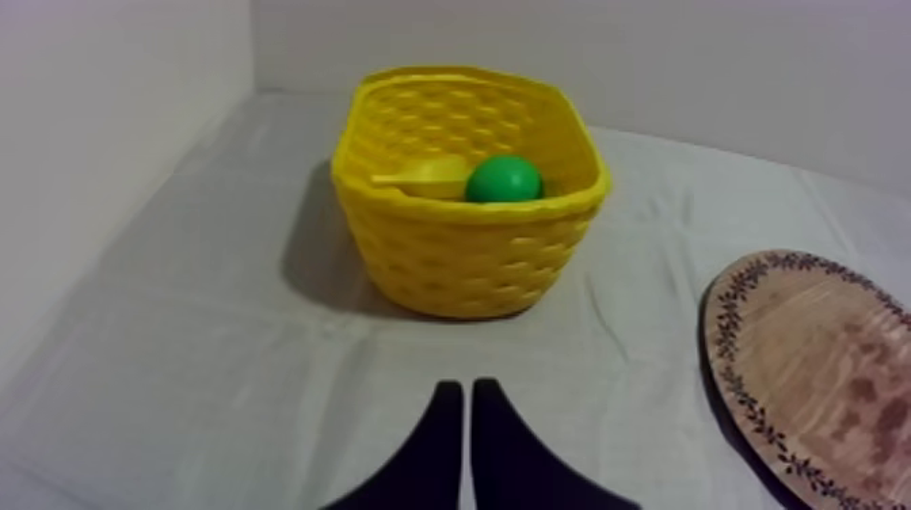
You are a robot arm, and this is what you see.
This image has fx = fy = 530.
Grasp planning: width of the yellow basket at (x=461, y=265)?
167 millimetres
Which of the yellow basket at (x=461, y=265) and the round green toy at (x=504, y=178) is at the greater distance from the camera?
the round green toy
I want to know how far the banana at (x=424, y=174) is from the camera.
511 millimetres
